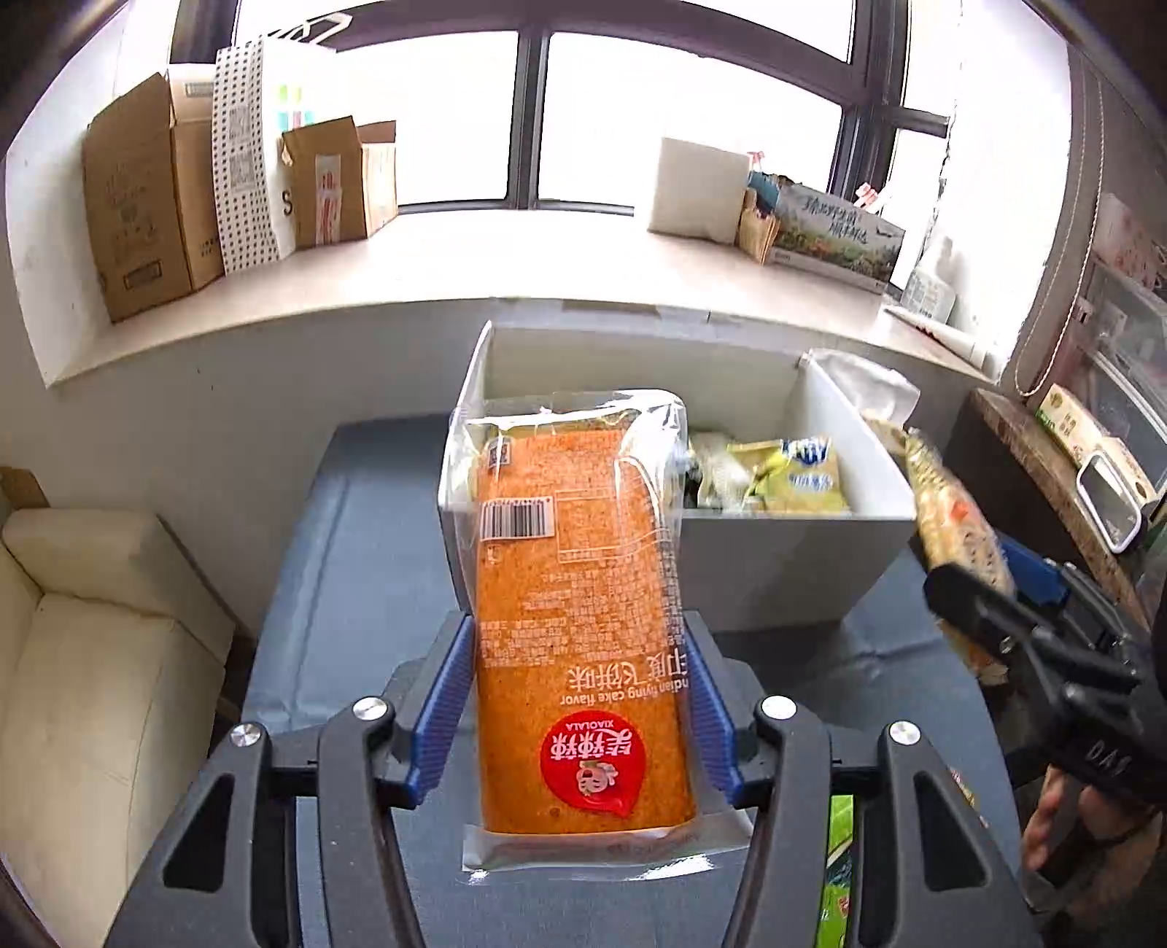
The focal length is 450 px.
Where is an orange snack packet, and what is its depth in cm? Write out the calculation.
Pixel: (577, 604)
Edge pixels: (478, 634), (681, 620)
Apparent size = sqrt((681 - 478)^2 + (634 - 620)^2) = 203 px
True size ≈ 5.6 cm
Distance = focal length * true size / apparent size = 450 * 5.6 / 203 = 12.4 cm
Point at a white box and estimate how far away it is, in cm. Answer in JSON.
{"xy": [759, 571], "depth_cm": 24.4}
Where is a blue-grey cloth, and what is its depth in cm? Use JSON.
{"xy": [362, 600], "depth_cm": 29.0}
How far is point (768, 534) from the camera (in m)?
0.220
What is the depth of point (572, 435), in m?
0.151
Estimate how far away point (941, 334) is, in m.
0.503
